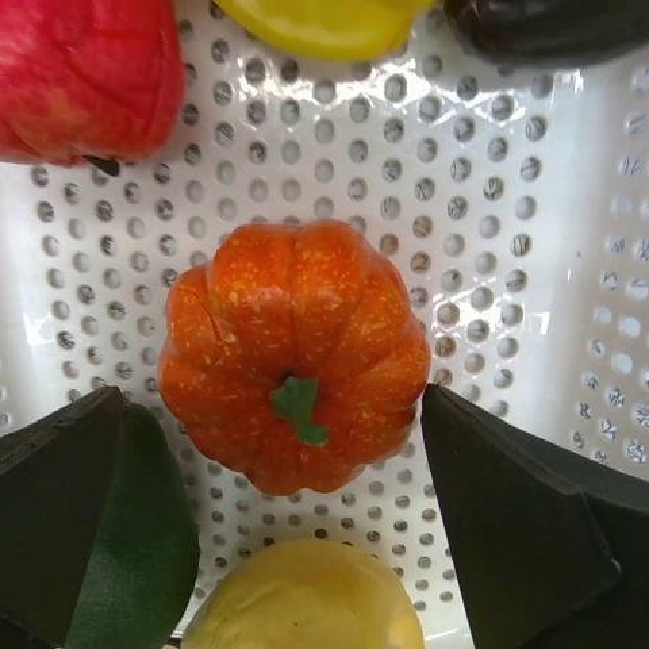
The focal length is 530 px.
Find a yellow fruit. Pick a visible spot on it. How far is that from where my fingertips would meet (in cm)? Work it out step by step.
Where the fingertips would meet: pixel (271, 399), depth ≈ 14.9 cm
Yellow fruit: pixel (310, 602), depth ≈ 16.9 cm
Ahead = object depth - fingertip depth = 16.9 - 14.9 = 2.0 cm
Right of the fingertips ≈ 1.2 cm
Down from the fingertips ≈ 6.8 cm
Straight-line distance = √(ahead² + right² + down²) = √(2.0² + 1.2² + 6.8²) = 7.2 cm
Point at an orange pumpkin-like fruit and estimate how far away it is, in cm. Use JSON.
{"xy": [292, 349], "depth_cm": 12.9}
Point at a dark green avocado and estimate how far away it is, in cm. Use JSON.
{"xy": [134, 541], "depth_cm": 17.0}
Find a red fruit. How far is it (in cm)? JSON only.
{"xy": [46, 75], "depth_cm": 11.0}
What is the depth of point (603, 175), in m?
0.16
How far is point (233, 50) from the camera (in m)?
0.16
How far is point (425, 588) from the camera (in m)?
0.22
